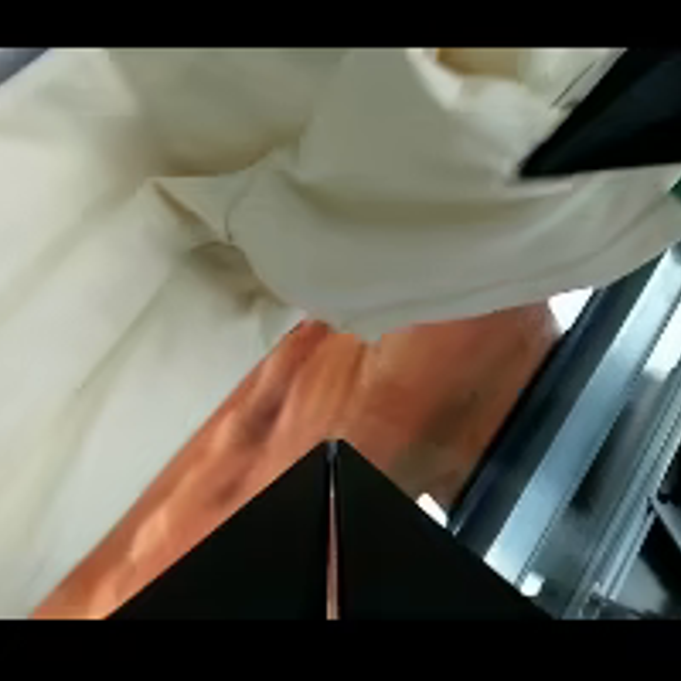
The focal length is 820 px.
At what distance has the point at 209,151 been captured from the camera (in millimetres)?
408

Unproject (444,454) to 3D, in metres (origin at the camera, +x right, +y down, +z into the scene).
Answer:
(0.070, 0.077, 0.550)

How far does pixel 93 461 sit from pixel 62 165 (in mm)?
142

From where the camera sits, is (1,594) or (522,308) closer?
(1,594)

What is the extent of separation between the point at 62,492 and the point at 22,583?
45 mm

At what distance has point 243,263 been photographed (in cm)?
43.4

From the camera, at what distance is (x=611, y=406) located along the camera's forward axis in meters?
0.63

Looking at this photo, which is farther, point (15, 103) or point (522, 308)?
point (522, 308)

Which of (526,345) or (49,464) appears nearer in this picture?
(49,464)

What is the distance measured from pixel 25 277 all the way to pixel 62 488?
0.10m

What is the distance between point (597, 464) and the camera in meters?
0.62

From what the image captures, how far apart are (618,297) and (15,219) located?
18.34 inches

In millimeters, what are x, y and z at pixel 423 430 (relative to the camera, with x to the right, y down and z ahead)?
(55, 59, 538)

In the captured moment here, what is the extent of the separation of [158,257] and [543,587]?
1.193 ft

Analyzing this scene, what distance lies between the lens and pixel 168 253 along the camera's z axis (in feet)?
1.35

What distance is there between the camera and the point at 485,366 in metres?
0.57

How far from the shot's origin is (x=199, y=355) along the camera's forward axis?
431 millimetres

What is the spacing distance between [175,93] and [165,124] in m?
0.02

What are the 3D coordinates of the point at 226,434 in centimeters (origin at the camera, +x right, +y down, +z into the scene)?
(-6.3, 5.2, 44.9)

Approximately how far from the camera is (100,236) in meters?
0.39

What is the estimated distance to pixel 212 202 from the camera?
38.4 centimetres
